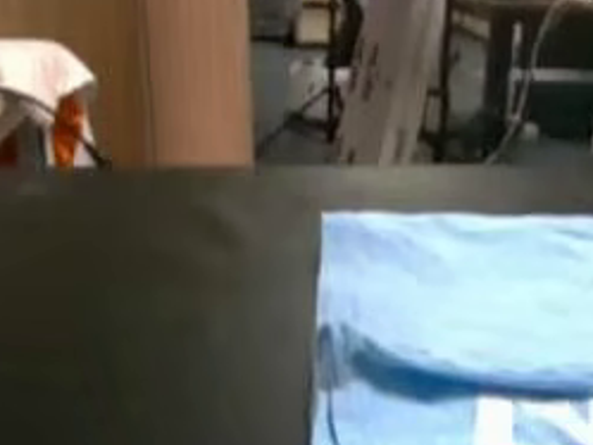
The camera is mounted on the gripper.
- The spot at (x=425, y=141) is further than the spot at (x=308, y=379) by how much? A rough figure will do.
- 271 centimetres
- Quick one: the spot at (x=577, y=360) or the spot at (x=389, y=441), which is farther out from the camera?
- the spot at (x=577, y=360)
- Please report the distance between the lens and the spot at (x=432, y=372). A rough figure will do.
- 35 centimetres
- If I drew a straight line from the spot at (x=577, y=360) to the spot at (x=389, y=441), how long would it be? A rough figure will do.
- 11 centimetres
